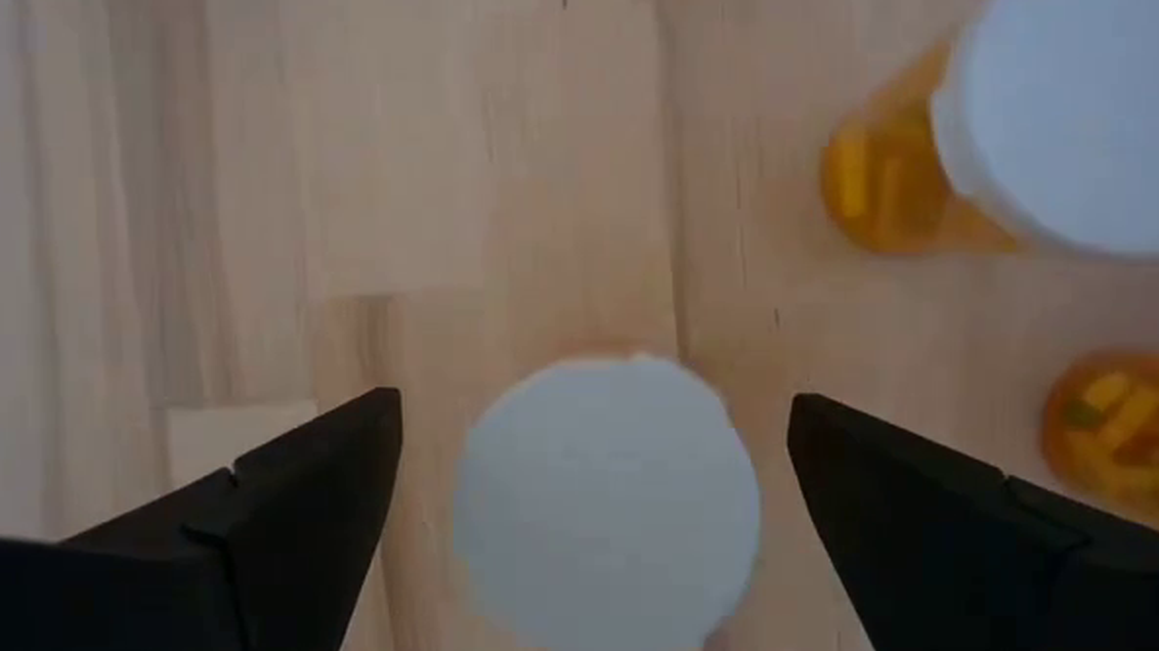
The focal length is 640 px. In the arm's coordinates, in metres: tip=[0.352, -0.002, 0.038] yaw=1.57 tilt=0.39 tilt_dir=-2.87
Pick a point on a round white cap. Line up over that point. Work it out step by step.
Round white cap: at (606, 526)
Spot straight below the gripper: (610, 426)
Error right in the picture ≈ 0.000 m
Error up in the picture ≈ -0.011 m
Picture right, in the arm's axes = (cos(yaw), sin(yaw)) = (cos(1.57), sin(1.57)) = (0.001, 1.000)
Picture up, in the arm's axes = (-sin(yaw), cos(yaw)) = (-1.000, 0.001)
Move = error right × picture right + error up × picture up = 0.000 × (0.001, 1.000) + (-0.011) × (-1.000, 0.001) = (0.011, 0.000) m
New position = tip + move = (0.352, -0.002) + (0.011, 0.000) = (0.363, -0.002) m
Length of the move = √(0.011² + 0.000²) = 0.011 m
Lined up already (within 0.02 m)? 0.011 < 0.02, so yes
